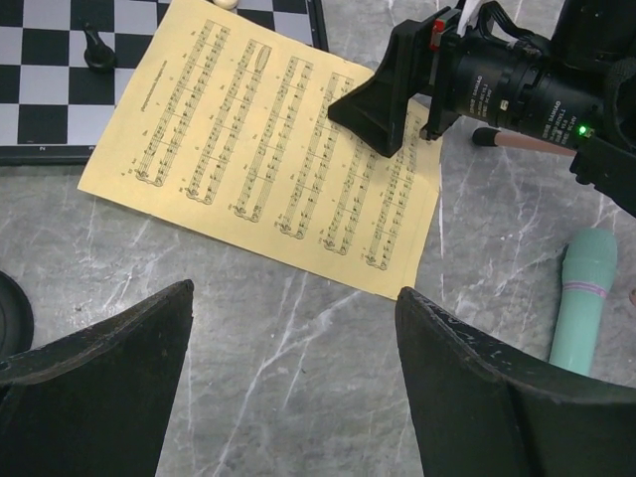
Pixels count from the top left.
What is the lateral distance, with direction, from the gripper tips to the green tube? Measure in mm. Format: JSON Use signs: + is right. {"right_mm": 270}
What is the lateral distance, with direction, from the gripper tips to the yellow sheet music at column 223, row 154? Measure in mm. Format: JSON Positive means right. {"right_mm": -71}
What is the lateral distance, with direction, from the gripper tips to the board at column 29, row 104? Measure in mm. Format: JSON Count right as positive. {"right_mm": -221}
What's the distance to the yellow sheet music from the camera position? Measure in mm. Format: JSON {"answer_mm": 366}
